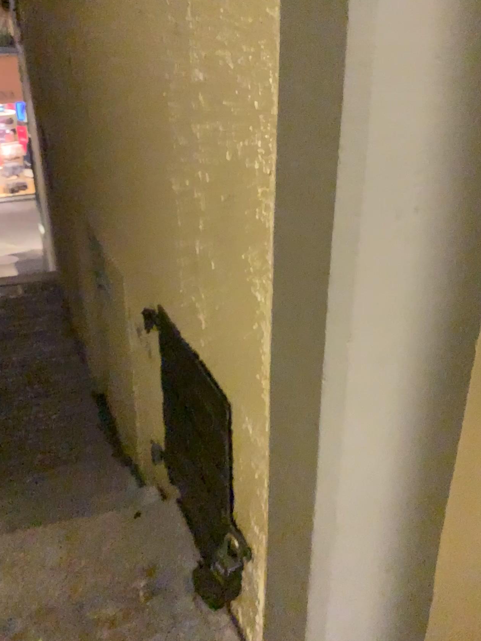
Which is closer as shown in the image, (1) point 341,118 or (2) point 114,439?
(1) point 341,118

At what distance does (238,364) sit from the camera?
4.28ft

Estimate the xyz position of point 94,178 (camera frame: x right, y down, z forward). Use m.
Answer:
(-0.67, -0.66, 2.81)

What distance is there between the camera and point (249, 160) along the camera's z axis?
3.54ft

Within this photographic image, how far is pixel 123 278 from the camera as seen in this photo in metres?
2.70

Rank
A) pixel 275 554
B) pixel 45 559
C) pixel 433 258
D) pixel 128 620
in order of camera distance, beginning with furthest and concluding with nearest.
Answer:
pixel 45 559
pixel 128 620
pixel 275 554
pixel 433 258

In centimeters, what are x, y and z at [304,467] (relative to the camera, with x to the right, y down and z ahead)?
(11, 26, 107)

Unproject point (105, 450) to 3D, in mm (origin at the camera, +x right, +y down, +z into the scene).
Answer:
(-798, 773, 3613)

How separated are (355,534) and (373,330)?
40 centimetres

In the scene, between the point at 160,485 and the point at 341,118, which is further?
the point at 160,485

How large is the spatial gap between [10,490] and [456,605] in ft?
7.01

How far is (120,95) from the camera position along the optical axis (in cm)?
199

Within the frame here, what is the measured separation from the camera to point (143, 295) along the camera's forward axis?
225cm

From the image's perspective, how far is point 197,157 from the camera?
52.8 inches

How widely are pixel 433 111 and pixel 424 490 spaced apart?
659 millimetres

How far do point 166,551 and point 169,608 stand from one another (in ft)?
0.70

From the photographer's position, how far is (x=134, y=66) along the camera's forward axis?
177 centimetres

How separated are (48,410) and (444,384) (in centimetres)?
374

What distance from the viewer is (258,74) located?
1.00 meters

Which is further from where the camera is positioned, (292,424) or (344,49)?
(292,424)

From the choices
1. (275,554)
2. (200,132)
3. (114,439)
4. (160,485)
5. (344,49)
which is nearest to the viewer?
(344,49)

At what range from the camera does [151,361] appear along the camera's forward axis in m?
2.21

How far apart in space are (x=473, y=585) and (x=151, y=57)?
4.81 feet
